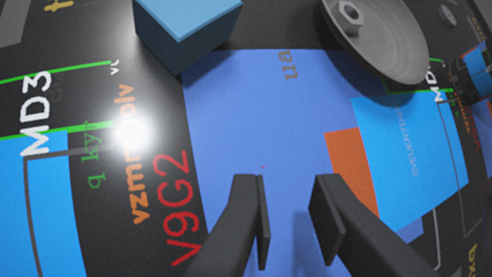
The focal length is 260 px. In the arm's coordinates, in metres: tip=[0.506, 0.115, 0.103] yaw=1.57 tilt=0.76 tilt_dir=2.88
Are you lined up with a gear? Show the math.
Gear: pixel (447, 16)
Where the gripper would land, going straight down: (255, 196)
Error right in the image ≈ 0.336 m
Error up in the image ≈ 0.261 m
Image right, in the arm's axes = (cos(yaw), sin(yaw)) = (cos(1.57), sin(1.57)) = (0.001, 1.000)
Image up, in the arm's axes = (-sin(yaw), cos(yaw)) = (-1.000, 0.001)
Move = error right * image right + error up * image up = 0.336 * (0.001, 1.000) + 0.261 * (-1.000, 0.001) = (-0.261, 0.336) m
Goal = tip + move = (0.506, 0.115) + (-0.261, 0.336) = (0.245, 0.451) m
Distance to move = sqrt((-0.261)^2 + 0.336^2) = 0.425 m
Lined up (within 0.02 m)? 0.425 >= 0.02, so no
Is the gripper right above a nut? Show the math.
Nut: pixel (345, 19)
Where the gripper would land, going straight down: (255, 196)
Error right in the image ≈ 0.075 m
Error up in the image ≈ 0.138 m
Image right, in the arm's axes = (cos(yaw), sin(yaw)) = (cos(1.57), sin(1.57)) = (0.001, 1.000)
Image up, in the arm's axes = (-sin(yaw), cos(yaw)) = (-1.000, 0.001)
Move = error right * image right + error up * image up = 0.075 * (0.001, 1.000) + 0.138 * (-1.000, 0.001) = (-0.138, 0.075) m
Goal = tip + move = (0.506, 0.115) + (-0.138, 0.075) = (0.368, 0.190) m
Distance to move = sqrt((-0.138)^2 + 0.075^2) = 0.157 m
Lined up (within 0.02 m)? 0.157 >= 0.02, so no
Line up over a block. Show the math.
Block: pixel (184, 17)
Where the gripper would land, going straight down: (255, 196)
Error right in the image ≈ -0.051 m
Error up in the image ≈ 0.087 m
Image right, in the arm's axes = (cos(yaw), sin(yaw)) = (cos(1.57), sin(1.57)) = (0.001, 1.000)
Image up, in the arm's axes = (-sin(yaw), cos(yaw)) = (-1.000, 0.001)
Move = error right * image right + error up * image up = -0.051 * (0.001, 1.000) + 0.087 * (-1.000, 0.001) = (-0.087, -0.051) m
Goal = tip + move = (0.506, 0.115) + (-0.087, -0.051) = (0.419, 0.064) m
Distance to move = sqrt((-0.087)^2 + (-0.051)^2) = 0.101 m
Lined up to begin with (within 0.02 m)? 0.101 >= 0.02, so no
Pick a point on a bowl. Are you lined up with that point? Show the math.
Bowl: pixel (381, 27)
Where the gripper would land, going straight down: (255, 196)
Error right in the image ≈ 0.140 m
Error up in the image ≈ 0.163 m
Image right, in the arm's axes = (cos(yaw), sin(yaw)) = (cos(1.57), sin(1.57)) = (0.001, 1.000)
Image up, in the arm's axes = (-sin(yaw), cos(yaw)) = (-1.000, 0.001)
Move = error right * image right + error up * image up = 0.140 * (0.001, 1.000) + 0.163 * (-1.000, 0.001) = (-0.163, 0.140) m
Goal = tip + move = (0.506, 0.115) + (-0.163, 0.140) = (0.343, 0.255) m
Distance to move = sqrt((-0.163)^2 + 0.140^2) = 0.215 m
Lined up (within 0.02 m)? 0.215 >= 0.02, so no
